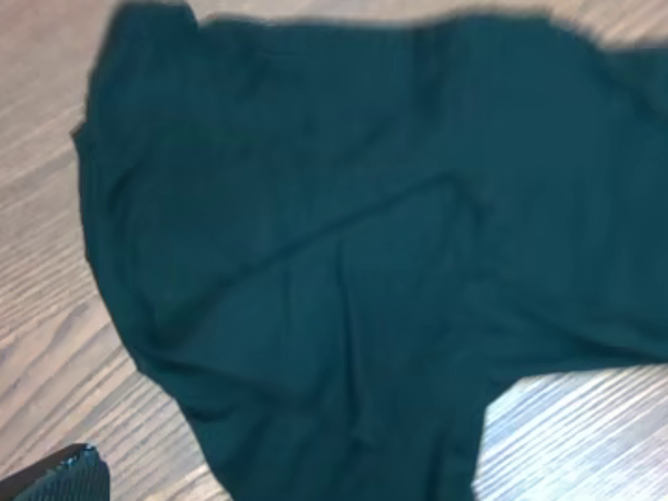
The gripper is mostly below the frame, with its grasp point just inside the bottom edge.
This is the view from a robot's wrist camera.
how far is the black garment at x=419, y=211 in front of gripper along the direction its pointing
[inches] Leave out the unit.
=> 10.0
Side of the black garment with respect to the end effector: left or right?
=> right
